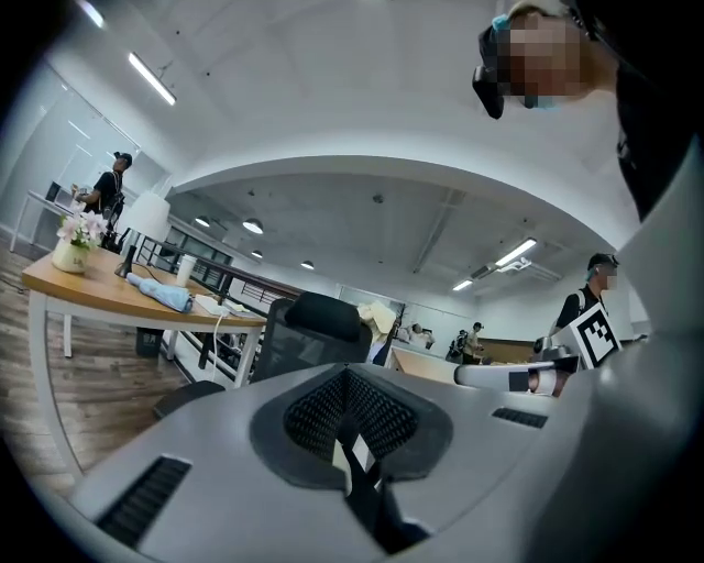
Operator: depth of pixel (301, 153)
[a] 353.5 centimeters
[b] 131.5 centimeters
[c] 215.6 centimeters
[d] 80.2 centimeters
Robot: b
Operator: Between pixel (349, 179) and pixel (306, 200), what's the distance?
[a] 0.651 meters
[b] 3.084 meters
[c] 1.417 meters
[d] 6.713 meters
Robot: c
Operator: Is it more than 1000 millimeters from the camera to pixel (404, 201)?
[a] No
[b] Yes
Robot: b
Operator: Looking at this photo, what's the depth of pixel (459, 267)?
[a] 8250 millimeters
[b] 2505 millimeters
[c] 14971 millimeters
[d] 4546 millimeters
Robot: d
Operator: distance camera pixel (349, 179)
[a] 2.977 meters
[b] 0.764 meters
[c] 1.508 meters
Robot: a
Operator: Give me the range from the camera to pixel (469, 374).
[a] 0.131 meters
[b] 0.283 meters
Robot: a
